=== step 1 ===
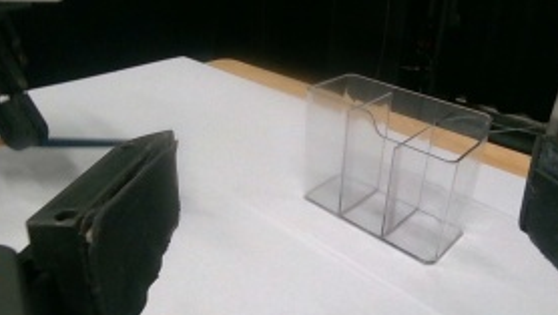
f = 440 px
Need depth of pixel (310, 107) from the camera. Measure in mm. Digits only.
343
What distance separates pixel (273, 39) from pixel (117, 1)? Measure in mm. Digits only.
624
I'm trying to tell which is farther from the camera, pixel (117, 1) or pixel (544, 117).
pixel (544, 117)
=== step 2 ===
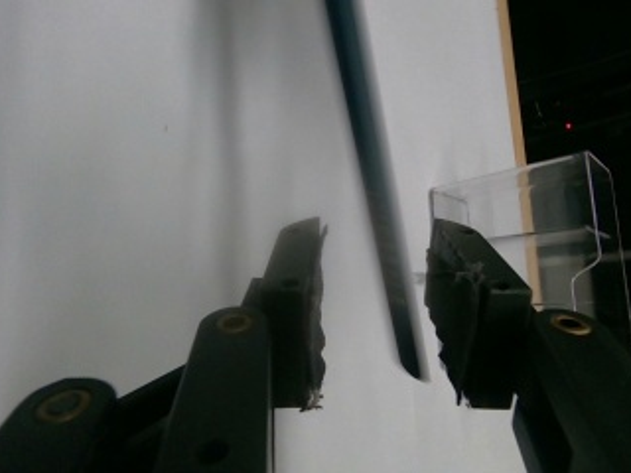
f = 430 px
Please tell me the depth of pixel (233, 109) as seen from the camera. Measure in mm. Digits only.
192
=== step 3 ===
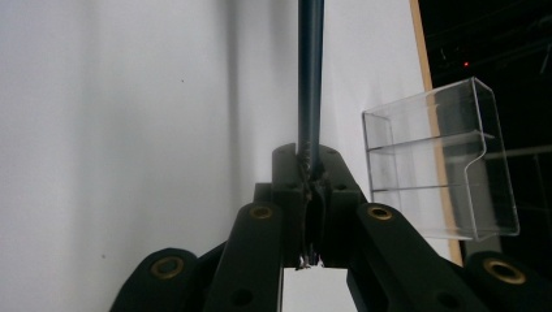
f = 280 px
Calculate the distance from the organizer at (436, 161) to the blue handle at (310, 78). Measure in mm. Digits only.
195
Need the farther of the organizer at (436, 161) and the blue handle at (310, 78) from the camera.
organizer
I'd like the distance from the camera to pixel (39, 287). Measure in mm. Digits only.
117
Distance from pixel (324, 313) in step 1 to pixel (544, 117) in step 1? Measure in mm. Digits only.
2121
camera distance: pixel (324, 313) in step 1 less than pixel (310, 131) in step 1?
yep
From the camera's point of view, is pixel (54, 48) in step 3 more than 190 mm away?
nope
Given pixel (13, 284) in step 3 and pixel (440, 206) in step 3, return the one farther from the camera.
pixel (440, 206) in step 3
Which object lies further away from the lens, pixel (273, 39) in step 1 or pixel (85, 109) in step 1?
pixel (273, 39) in step 1
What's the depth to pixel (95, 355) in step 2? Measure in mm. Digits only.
141
